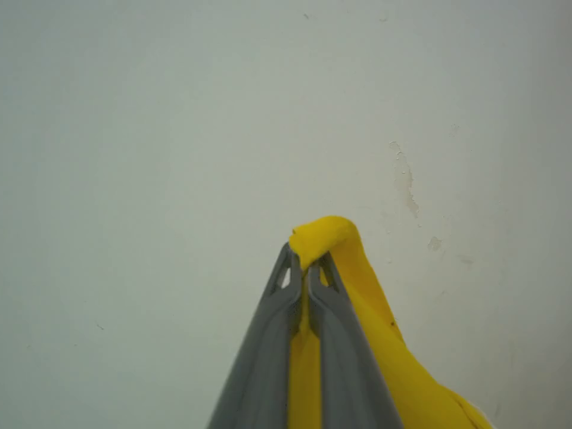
- pale wall in view: yes
- lens-to-spot at <158, 196> distance: 32.1cm
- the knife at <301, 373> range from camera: can't see any knife
- the spot at <195, 326> / the spot at <133, 17> distance: 33.6cm
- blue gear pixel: no blue gear in this image
